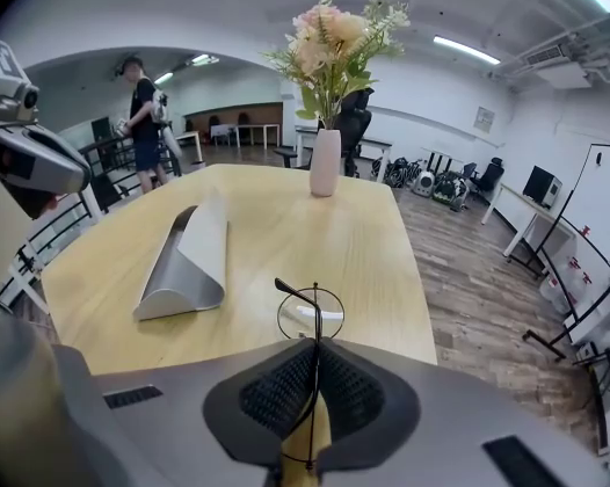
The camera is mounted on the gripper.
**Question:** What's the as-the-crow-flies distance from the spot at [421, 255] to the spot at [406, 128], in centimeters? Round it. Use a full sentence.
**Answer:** Measured in 3D, the distance from the spot at [421, 255] to the spot at [406, 128] is 414cm.

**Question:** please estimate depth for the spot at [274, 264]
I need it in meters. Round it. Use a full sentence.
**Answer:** Looking through the camera, the spot at [274, 264] is about 0.20m away.

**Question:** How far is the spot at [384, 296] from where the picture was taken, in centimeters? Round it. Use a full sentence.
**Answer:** The estimated depth of the spot at [384, 296] from the camera is 17cm.

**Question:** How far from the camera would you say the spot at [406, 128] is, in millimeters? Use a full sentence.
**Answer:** The spot at [406, 128] has a depth from the camera of 3735mm.

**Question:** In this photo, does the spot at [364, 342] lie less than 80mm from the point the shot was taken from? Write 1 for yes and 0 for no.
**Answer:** 0

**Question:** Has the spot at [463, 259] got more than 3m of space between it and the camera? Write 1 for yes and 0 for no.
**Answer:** 0

